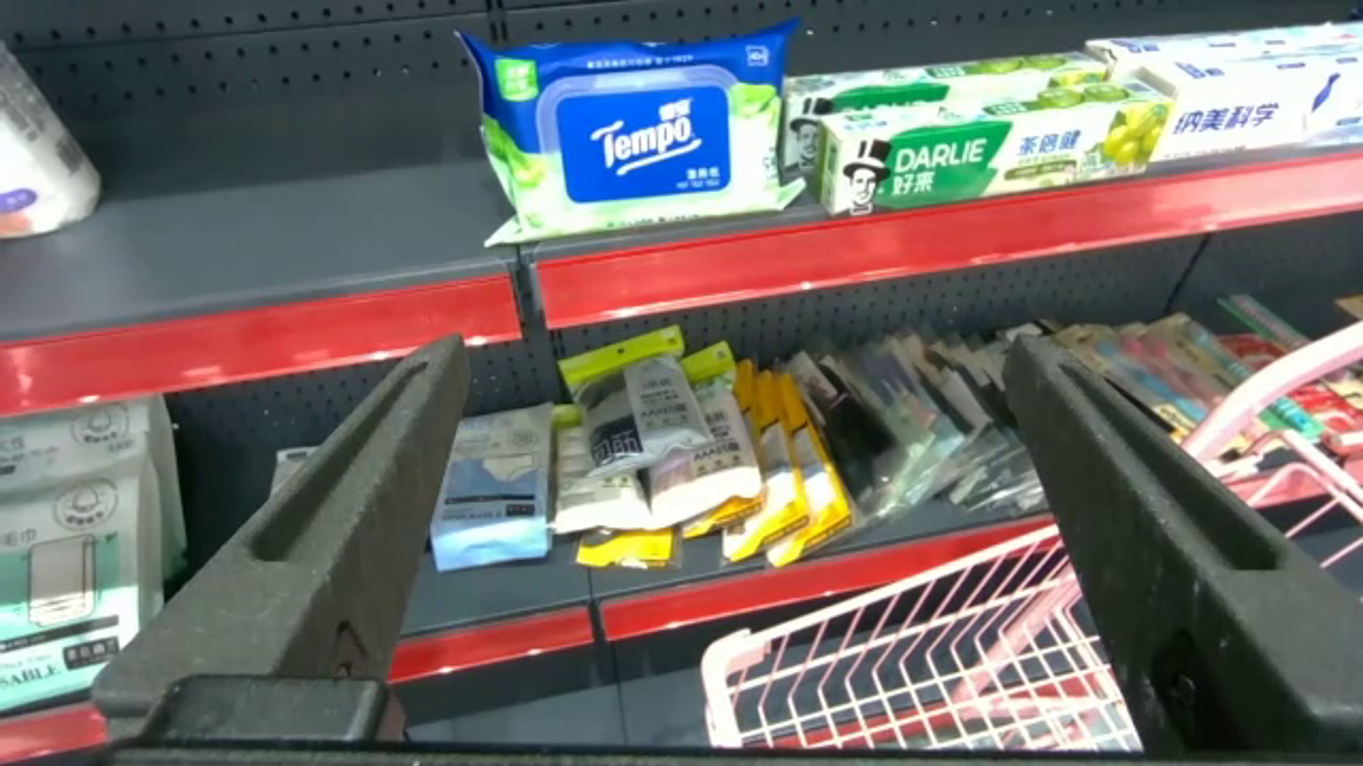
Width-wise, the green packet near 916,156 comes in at 5.4 centimeters.
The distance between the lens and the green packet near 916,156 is 41.2 centimeters.
